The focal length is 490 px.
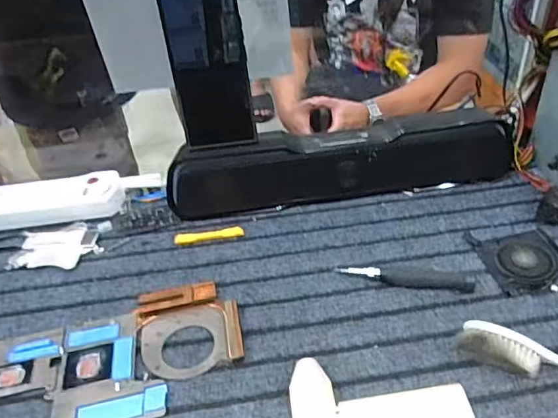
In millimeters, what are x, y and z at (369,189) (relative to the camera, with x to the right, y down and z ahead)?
(116, -23, 613)

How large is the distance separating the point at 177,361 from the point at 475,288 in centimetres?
30.5

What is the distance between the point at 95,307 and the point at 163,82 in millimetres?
271

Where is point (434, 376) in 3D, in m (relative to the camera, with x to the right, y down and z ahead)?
(0.138, 0.150, 0.414)

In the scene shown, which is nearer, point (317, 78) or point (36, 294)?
point (36, 294)

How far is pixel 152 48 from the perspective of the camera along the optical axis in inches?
23.22

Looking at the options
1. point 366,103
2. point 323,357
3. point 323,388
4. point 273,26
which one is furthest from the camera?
point 366,103

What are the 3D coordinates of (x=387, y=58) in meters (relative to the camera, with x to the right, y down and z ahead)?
(0.251, -0.345, 1.133)

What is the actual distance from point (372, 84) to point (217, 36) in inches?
26.47

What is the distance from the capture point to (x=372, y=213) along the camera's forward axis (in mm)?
599

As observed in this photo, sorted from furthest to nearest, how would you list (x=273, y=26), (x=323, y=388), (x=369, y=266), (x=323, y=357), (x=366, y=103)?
(x=366, y=103)
(x=273, y=26)
(x=369, y=266)
(x=323, y=357)
(x=323, y=388)

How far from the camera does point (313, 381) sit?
1.297 ft

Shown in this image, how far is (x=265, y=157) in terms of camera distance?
59.6 cm

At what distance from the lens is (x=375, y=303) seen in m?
0.489

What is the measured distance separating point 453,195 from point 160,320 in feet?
1.254

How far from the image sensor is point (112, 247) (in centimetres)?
60.4

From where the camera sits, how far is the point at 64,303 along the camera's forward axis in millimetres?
546

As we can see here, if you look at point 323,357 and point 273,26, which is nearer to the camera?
point 323,357

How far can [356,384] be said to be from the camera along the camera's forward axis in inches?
16.59

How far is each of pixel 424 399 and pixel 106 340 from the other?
1.003ft

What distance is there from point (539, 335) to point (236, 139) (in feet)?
1.292

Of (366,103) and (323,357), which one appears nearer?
(323,357)

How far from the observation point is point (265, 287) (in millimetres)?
527
